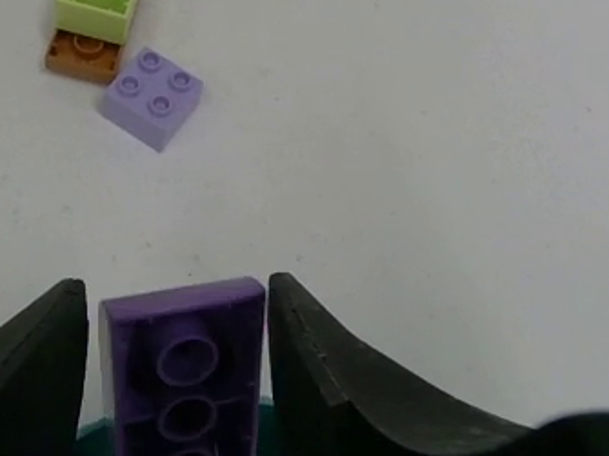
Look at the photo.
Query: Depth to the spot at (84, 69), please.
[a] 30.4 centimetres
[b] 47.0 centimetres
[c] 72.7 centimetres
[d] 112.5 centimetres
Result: a
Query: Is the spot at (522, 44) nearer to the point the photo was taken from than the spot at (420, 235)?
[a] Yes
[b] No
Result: b
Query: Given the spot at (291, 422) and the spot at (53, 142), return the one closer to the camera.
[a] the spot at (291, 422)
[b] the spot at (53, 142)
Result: a
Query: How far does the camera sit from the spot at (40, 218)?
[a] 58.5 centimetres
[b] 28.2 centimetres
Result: b
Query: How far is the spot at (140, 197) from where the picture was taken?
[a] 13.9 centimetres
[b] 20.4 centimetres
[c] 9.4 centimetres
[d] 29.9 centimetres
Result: d
